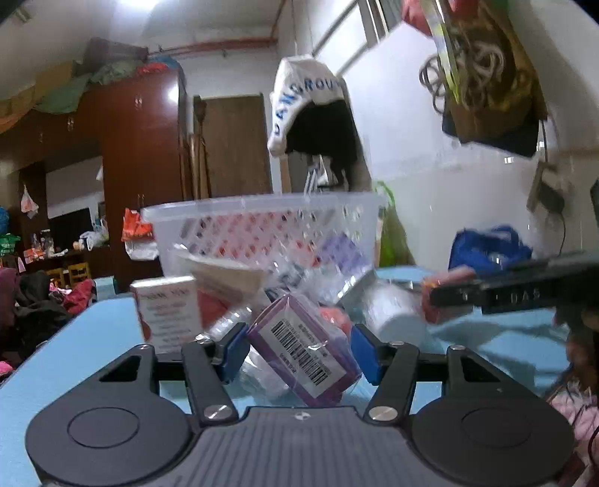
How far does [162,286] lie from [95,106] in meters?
2.867

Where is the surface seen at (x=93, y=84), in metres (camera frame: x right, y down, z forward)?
(-2.010, -1.771, 1.699)

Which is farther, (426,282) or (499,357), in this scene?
(426,282)

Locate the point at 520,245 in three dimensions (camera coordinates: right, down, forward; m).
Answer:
(0.584, -0.057, 0.566)

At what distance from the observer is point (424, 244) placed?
100.9 centimetres

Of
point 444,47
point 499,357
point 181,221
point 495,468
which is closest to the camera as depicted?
point 495,468

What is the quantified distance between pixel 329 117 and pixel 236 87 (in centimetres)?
194.2

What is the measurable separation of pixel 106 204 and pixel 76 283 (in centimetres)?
81.8

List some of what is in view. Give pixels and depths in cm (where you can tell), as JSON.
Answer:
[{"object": "blue table", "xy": [75, 360], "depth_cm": 19.2}, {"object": "white roll", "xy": [397, 315], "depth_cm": 19.9}, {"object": "purple box", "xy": [296, 337]}]

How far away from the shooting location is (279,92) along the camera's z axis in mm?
1201

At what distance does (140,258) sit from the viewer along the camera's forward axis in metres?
2.136

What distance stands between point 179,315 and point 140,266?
2402 millimetres

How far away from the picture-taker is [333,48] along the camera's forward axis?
134.9 centimetres

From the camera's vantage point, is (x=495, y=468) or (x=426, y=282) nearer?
(x=495, y=468)

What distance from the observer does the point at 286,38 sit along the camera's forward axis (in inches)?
84.17

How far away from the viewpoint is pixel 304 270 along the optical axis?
0.867 feet

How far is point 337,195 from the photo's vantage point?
28.0 centimetres

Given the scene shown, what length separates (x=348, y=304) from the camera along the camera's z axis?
264mm
